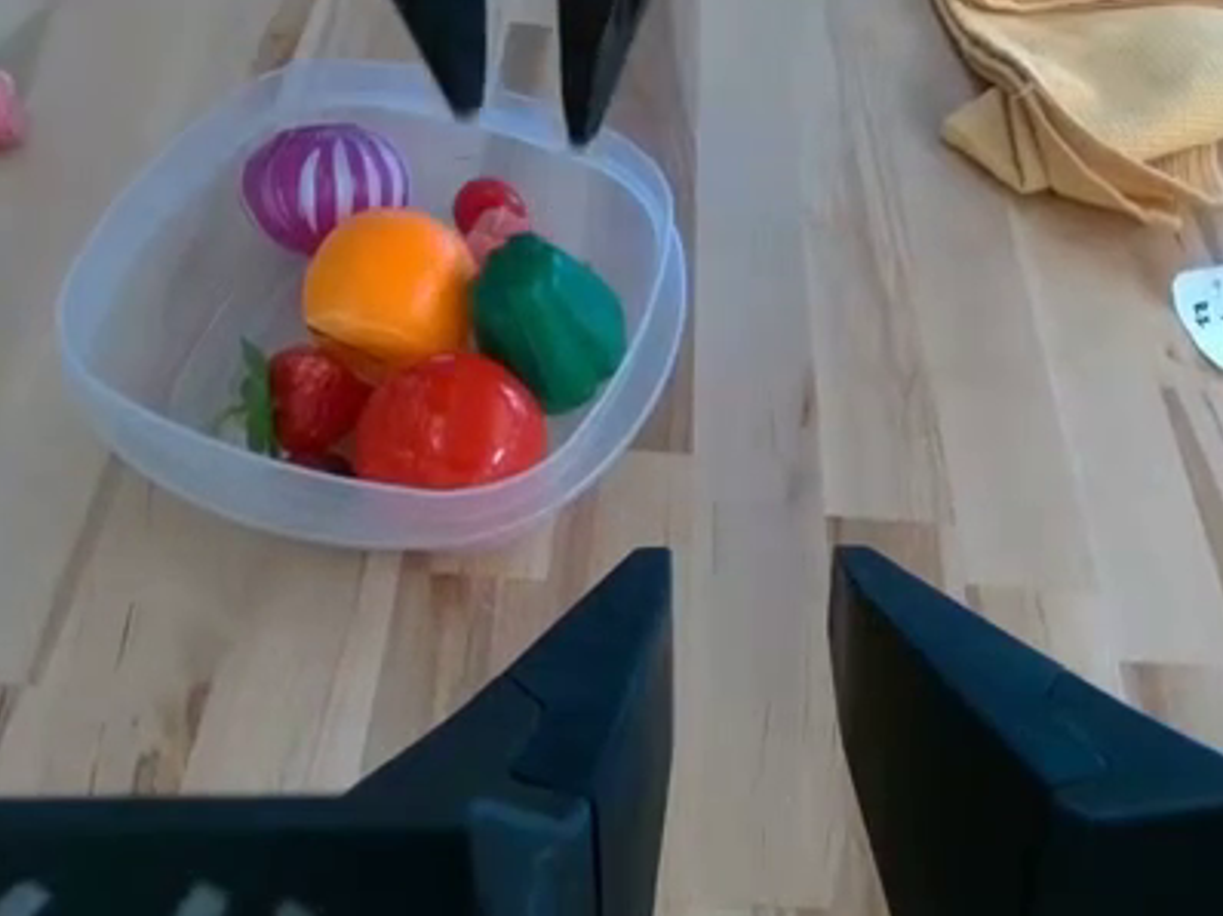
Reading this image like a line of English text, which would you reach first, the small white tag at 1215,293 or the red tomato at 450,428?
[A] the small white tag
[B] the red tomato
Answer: B
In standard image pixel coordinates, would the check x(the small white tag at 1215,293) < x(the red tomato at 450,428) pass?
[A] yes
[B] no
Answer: B
